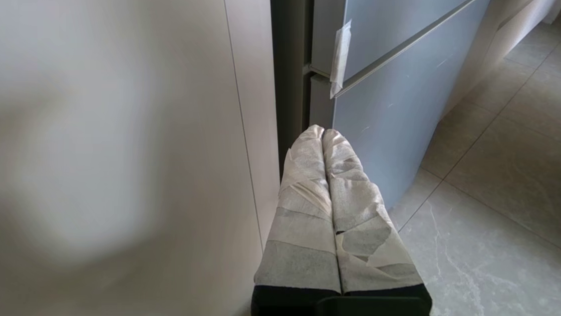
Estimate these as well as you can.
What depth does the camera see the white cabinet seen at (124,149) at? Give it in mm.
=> 311 mm.
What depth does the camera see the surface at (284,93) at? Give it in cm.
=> Roughly 48.0 cm from the viewpoint.
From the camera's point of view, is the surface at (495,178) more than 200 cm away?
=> No.
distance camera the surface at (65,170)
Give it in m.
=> Estimated at 0.277 m.
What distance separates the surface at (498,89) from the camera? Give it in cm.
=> About 156.4 cm.
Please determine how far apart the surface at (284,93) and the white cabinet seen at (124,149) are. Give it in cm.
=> It's about 24.5 cm.
